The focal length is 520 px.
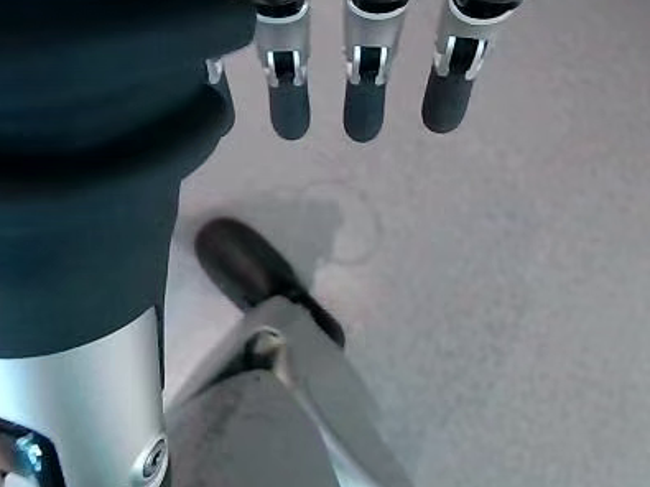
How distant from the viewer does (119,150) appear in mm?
67

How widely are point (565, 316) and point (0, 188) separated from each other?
1.982ft

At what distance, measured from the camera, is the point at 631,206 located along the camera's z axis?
59.3 cm

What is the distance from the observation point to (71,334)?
0.082 metres

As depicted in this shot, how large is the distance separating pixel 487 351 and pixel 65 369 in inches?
21.22

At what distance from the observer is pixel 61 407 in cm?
9.1

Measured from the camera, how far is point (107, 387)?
94 mm

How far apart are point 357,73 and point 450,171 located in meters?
0.431

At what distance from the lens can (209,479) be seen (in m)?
0.210

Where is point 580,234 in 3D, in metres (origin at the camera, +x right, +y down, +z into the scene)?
(0.284, -0.010, 0.587)

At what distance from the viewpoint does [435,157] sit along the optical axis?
0.587m

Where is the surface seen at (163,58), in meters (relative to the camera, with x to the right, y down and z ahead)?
(-0.020, -0.022, 0.063)

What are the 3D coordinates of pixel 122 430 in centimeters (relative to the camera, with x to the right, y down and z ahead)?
(-4.0, 3.7, 10.2)

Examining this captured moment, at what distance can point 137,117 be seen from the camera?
6.7cm

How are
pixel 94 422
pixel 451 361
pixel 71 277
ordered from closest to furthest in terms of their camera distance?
pixel 71 277
pixel 94 422
pixel 451 361

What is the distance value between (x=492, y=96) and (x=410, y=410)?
36.3 cm

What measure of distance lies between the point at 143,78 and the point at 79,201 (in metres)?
0.018

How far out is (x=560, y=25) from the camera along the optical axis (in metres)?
0.610

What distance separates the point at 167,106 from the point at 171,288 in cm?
51.5

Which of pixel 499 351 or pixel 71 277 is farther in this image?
pixel 499 351

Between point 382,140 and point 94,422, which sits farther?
point 382,140

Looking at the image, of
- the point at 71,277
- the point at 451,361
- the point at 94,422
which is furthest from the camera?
the point at 451,361

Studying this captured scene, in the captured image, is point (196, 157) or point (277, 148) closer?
point (196, 157)
